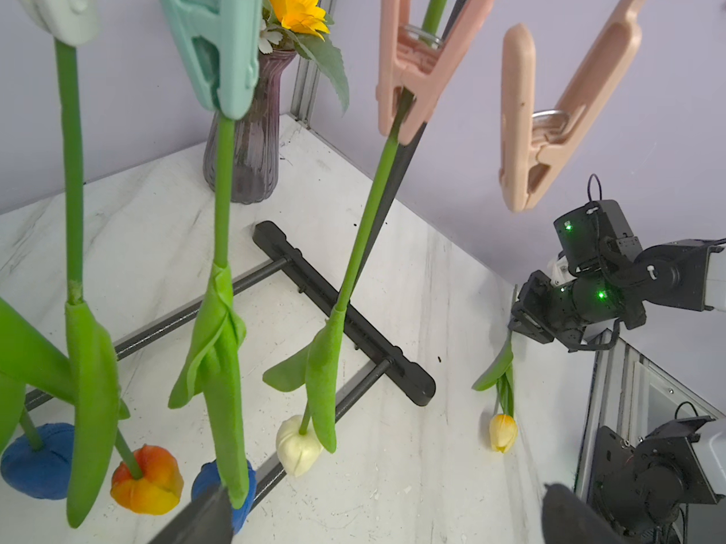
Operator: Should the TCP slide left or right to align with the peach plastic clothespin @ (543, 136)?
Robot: Right
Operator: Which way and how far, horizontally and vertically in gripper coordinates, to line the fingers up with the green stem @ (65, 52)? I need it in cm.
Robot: Left: 9.2 cm and up: 9.4 cm
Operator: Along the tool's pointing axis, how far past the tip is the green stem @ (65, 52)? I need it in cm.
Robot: 6.3 cm
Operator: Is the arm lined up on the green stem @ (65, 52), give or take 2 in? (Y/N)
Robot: N
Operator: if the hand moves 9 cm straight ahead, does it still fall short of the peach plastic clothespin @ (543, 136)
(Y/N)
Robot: N
